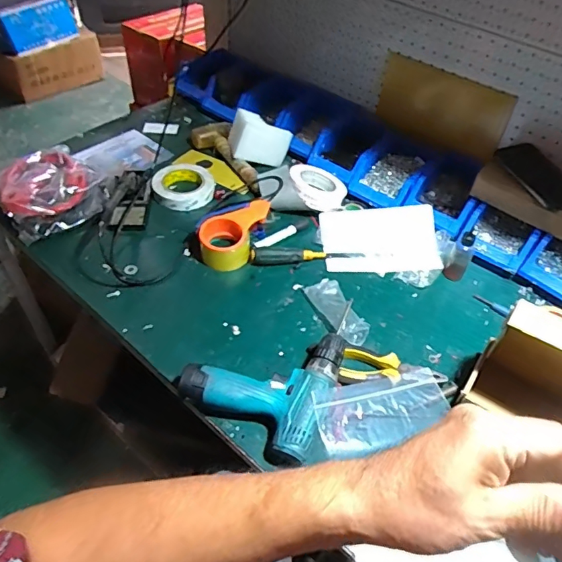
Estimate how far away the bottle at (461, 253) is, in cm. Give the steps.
Edge pixels: (473, 231), (448, 279)
Physical span: about 9.2 cm
Span in the image = sqrt((473 - 448)^2 + (279 - 231)^2) = 54 px
Focal length: about 480 px
Depth = focal length * physical span / span in the image = 480 * 9.2 / 54 = 81.8 cm
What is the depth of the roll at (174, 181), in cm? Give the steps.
Edge pixels: (150, 187), (215, 187)
Physical span: about 13.0 cm
Span in the image = 215 - 150 = 65 px
Depth = focal length * physical span / span in the image = 480 * 13.0 / 65 = 96.0 cm
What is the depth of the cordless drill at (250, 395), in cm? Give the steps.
Edge pixels: (175, 384), (338, 384)
Physical span: about 23.1 cm
Span in the image = 338 - 175 = 163 px
Depth = focal length * physical span / span in the image = 480 * 23.1 / 163 = 68.0 cm
